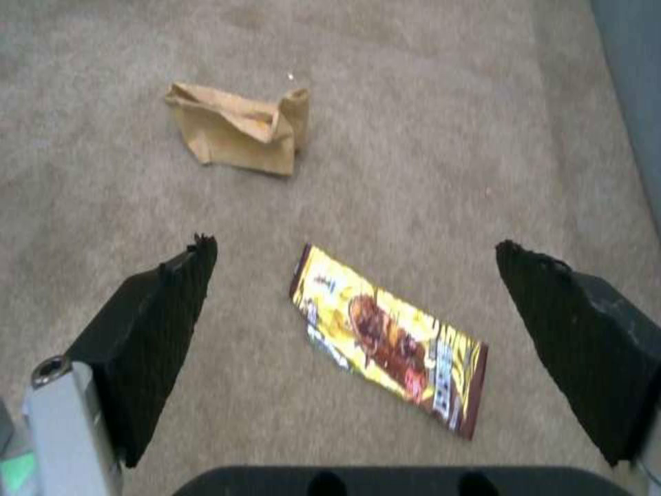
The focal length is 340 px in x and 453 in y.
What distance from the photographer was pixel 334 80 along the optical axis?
55.4 centimetres

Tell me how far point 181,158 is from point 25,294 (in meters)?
0.203

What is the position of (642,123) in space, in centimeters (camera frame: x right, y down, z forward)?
(48.2, -14.8, 52.1)

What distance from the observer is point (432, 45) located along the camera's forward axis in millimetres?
625

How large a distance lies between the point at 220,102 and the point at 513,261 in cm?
42.1

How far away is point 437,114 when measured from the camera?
1.760 feet

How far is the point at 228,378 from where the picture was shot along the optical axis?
33.1 centimetres

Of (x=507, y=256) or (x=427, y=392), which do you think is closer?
(x=507, y=256)

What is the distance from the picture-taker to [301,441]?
31.0cm

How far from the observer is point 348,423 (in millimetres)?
321

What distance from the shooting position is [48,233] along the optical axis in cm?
38.6

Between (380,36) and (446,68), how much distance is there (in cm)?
13.1

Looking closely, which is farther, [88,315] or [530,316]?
[88,315]

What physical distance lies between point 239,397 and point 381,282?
180 mm

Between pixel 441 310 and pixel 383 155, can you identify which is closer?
pixel 441 310

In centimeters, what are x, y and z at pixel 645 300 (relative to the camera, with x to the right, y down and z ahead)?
(38.2, 4.5, 40.7)

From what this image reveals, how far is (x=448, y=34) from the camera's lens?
2.121ft
